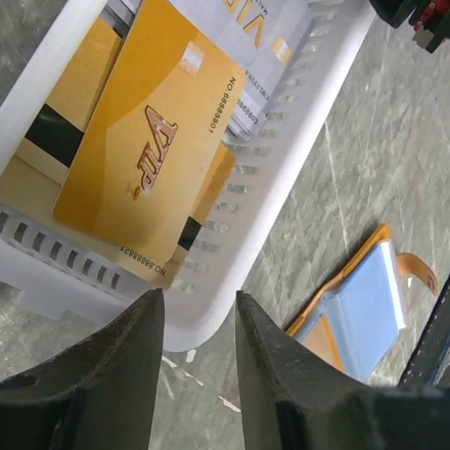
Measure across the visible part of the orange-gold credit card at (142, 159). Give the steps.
Real size ≈ 8.4 cm
Opposite edges: (109, 241), (196, 30)
Size in the image = sqrt((196 - 109)^2 + (241 - 30)^2) = 228 px
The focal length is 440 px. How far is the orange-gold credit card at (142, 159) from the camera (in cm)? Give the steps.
Depth = focal length * real size / size in the image = 440 * 8.4 / 228 = 16.2 cm
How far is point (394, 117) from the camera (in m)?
0.316
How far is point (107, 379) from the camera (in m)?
0.076
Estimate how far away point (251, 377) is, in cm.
8.6
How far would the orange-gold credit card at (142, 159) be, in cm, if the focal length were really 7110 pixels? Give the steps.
Depth = focal length * real size / size in the image = 7110 * 8.4 / 228 = 261.9 cm
